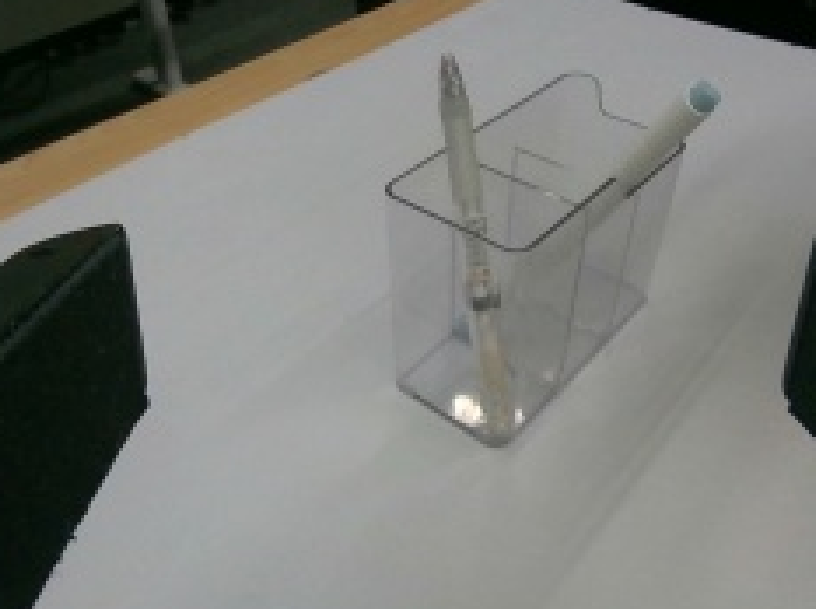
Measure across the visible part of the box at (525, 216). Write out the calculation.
Real span ≈ 16.4 cm
Endpoints: (453, 421), (576, 71)
Span in the image = √((576 − 453)² + (421 − 71)²) = 371 px
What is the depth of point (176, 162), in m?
0.489
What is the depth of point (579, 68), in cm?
57.9
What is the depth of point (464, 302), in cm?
27.1
